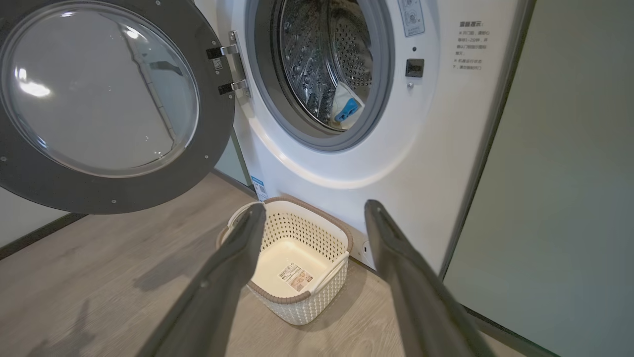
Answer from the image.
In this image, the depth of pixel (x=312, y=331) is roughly 493 millimeters.
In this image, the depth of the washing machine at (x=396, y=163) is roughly 372 millimeters.
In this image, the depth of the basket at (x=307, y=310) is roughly 433 millimeters.
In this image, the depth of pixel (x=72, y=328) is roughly 559 millimeters.
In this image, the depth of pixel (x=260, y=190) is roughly 774 millimeters.
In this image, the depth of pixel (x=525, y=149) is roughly 251 millimeters.
